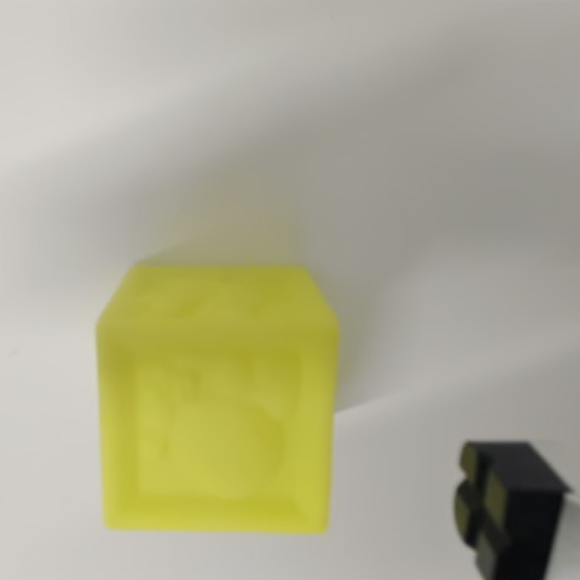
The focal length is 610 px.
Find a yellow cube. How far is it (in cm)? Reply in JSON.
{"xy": [218, 355], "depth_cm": 13.6}
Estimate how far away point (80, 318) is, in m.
0.188
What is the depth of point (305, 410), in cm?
14.0
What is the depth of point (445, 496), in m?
0.203
